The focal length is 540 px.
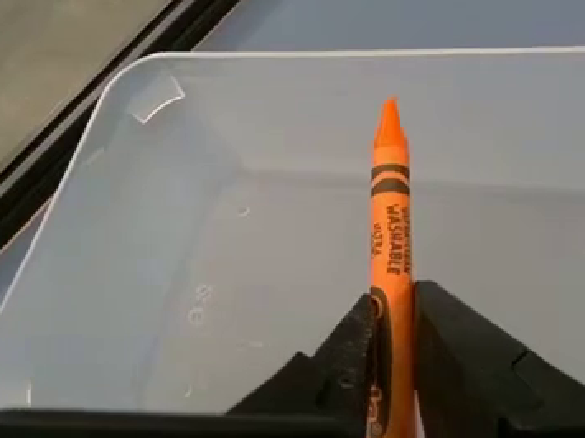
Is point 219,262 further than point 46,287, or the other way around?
point 219,262

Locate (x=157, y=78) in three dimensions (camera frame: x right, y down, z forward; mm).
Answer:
(-48, -50, 194)

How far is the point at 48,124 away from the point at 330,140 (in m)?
0.159

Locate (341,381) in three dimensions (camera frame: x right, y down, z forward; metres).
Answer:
(0.006, 0.020, 0.065)

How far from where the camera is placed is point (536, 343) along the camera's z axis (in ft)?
0.535

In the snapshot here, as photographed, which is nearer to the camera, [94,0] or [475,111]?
[475,111]

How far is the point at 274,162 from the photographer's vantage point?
0.740ft

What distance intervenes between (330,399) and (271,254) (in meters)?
0.153

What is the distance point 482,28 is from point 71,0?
156.8 cm

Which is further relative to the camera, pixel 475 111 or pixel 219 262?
pixel 219 262

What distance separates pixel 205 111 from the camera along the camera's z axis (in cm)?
20.6

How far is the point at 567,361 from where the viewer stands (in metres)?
0.158

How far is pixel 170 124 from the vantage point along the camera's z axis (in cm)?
20.8

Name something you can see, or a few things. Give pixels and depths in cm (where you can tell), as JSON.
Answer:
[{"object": "clear tray", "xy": [453, 55]}, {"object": "orange crayon", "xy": [388, 196], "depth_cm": 10.8}]

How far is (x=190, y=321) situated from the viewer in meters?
0.211

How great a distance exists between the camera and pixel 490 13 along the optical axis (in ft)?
0.764

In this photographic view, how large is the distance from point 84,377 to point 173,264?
0.055 meters

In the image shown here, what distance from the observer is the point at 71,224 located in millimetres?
179
